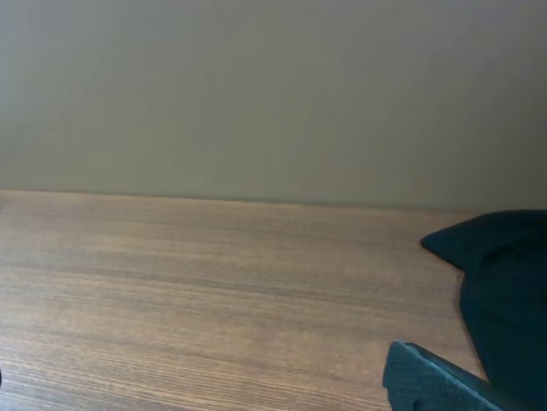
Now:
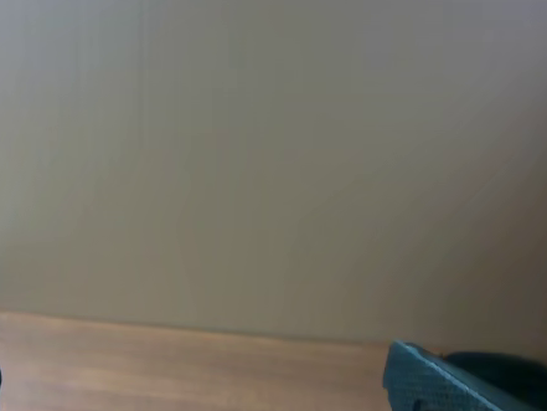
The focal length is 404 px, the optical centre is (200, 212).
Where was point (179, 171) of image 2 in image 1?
[189, 18]
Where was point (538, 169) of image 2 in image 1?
out of view
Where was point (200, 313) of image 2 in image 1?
[218, 181]
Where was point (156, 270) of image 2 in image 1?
[170, 136]
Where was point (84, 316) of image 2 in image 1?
[99, 189]
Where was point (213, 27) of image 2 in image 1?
out of view
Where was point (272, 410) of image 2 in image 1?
[294, 266]
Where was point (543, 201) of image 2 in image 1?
out of view
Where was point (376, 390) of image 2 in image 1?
[404, 247]
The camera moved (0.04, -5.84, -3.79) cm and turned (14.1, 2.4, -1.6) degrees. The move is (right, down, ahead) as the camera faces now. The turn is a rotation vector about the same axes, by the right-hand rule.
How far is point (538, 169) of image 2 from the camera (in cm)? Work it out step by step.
Same point in image 1: out of view, so can't triangulate
Depth ≈ 51.4 cm
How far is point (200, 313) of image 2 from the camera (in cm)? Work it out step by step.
Same point in image 1: (218, 181)
Lens distortion: small
With the camera's turn undone = (218, 181) rotated by (-14.1, -2.4, 1.6) degrees = (201, 281)
Disparity in y = 281 - 313 = -32 px
Pixels from centre = 281 - 212 = 69 px
Depth = (focal length * move down - pixels from centre * move ahead) / disparity = (404 * (-5.84) - 69 * (-3.79)) / (-32) = (-2359.36 - (-261.51)) / (-32) = -2097.85 / (-32) = 65.6 cm
